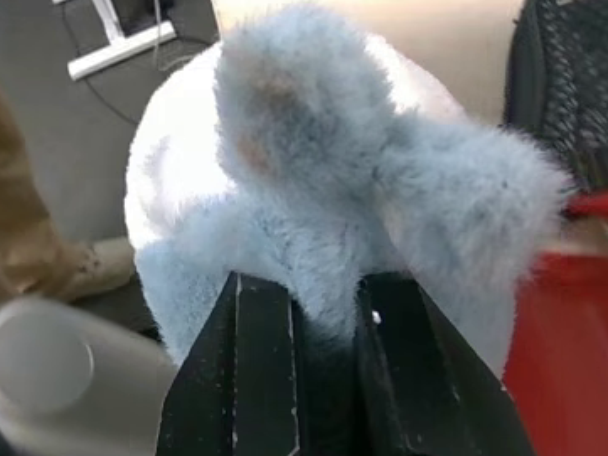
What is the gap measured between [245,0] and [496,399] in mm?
231

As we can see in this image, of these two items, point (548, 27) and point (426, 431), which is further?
point (548, 27)

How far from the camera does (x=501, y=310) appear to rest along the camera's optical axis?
0.09 m

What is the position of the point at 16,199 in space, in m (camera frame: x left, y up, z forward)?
(0.415, 0.041, 0.922)

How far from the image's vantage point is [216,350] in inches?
2.87

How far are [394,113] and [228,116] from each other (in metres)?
0.02

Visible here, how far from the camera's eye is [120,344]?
0.36 metres

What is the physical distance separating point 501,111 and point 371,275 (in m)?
0.14

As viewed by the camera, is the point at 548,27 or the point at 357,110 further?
the point at 548,27

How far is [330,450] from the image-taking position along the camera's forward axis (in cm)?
8.3

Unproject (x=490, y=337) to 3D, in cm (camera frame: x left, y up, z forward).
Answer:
(-2.3, -1.4, 8.7)

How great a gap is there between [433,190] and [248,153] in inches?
0.85

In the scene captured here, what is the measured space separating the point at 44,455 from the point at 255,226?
11.07 inches

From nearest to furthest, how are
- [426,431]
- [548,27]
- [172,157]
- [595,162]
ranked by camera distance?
[426,431], [172,157], [595,162], [548,27]

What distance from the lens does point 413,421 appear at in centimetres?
6.6

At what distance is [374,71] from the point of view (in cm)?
7.4

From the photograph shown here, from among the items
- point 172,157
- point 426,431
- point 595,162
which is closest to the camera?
point 426,431

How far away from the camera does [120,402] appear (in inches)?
13.32

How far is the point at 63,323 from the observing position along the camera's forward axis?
33.7 centimetres

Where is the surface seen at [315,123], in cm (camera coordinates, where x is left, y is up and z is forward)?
(-0.1, 1.2, 7.4)

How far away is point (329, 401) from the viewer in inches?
3.26

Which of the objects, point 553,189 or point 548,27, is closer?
point 553,189
